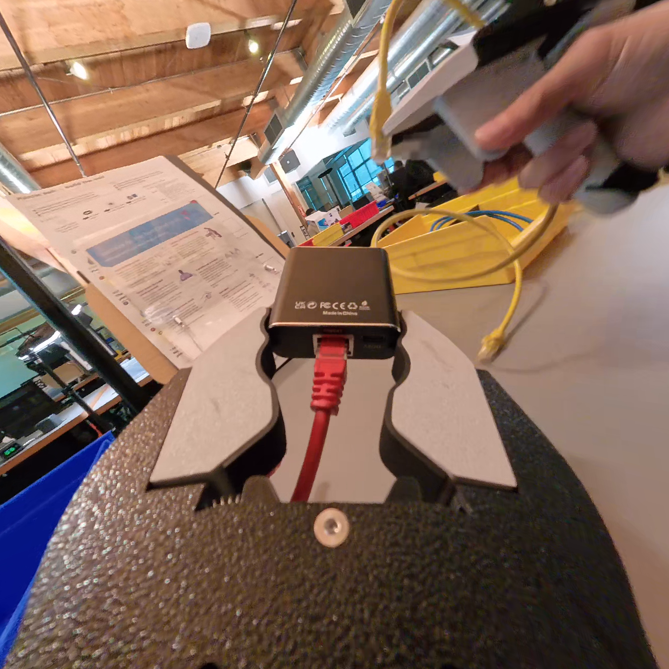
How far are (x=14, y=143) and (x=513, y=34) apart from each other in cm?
489.9

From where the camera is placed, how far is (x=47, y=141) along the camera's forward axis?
3.123 metres

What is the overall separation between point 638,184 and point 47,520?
0.616 meters

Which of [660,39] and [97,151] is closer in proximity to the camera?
[660,39]

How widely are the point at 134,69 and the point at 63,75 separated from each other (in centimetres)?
75.1

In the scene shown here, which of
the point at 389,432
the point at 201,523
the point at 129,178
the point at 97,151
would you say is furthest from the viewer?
the point at 97,151

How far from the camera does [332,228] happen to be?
6.997ft

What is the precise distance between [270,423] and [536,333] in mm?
296

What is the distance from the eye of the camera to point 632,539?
0.130 m

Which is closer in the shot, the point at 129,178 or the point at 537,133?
the point at 537,133

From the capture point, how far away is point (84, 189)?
52.3 centimetres

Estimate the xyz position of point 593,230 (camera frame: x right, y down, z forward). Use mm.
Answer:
(362, -145, 394)

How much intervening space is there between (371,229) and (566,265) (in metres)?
2.086

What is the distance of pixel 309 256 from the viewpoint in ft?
0.458

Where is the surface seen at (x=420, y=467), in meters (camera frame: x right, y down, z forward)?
(0.020, 0.031, 0.066)

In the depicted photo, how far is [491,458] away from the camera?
0.211 ft

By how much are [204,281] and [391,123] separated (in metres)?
0.426

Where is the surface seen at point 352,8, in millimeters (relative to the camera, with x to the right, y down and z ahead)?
(192, -3552, 3061)

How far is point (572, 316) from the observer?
27.2cm

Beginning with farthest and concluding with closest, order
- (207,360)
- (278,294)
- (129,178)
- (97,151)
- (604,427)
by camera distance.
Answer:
1. (97,151)
2. (129,178)
3. (604,427)
4. (278,294)
5. (207,360)

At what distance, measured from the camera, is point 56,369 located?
3.123 m

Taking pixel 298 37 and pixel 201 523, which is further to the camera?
pixel 298 37

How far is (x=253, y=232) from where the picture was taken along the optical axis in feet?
1.901
